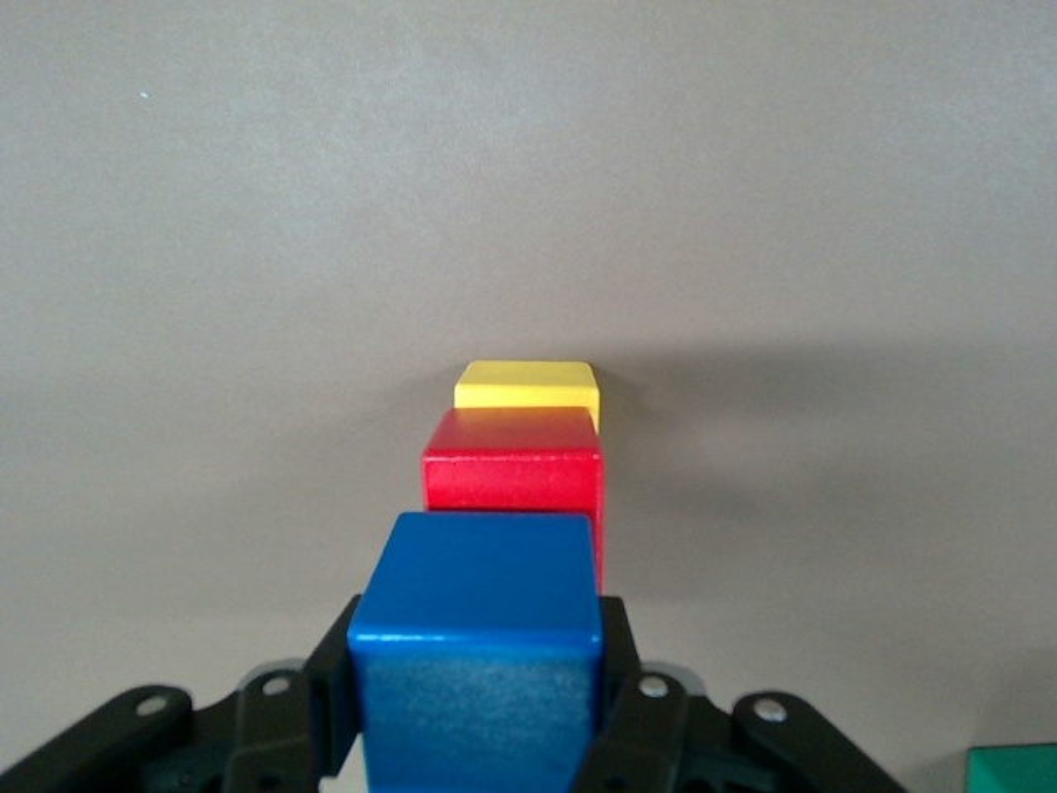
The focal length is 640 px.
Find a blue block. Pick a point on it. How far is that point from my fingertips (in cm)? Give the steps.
Where the fingertips would meet: pixel (490, 631), depth ≈ 16.4 cm
Blue block: pixel (474, 631), depth ≈ 12.1 cm
Forward = object depth − fingertip depth = 12.1 − 16.4 = -4.3 cm
Right of the fingertips ≈ 0.0 cm
Down from the fingertips ≈ -1.6 cm
Distance = √(forward² + right² + down²) = √((-4.3)² + 0.0² + (-1.6)²) = 4.6 cm
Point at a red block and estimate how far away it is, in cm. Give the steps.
Pixel: (489, 458)
Opposite edges: (425, 499), (601, 499)
Size in pixels = 601 − 425 = 176 px
Physical size ≈ 4.8 cm
Distance = focal length × physical size / size in pixels = 640 × 4.8 / 176 = 17.5 cm
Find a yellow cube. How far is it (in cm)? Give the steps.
Pixel: (489, 384)
Opposite edges: (463, 375), (598, 397)
Size in pixels = √((598 − 463)² + (397 − 375)²) = 137 px
Physical size ≈ 5.0 cm
Distance = focal length × physical size / size in pixels = 640 × 5.0 / 137 = 23.4 cm
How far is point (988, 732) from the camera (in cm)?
30.3
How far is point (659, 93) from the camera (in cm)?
23.9
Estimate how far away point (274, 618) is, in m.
0.29
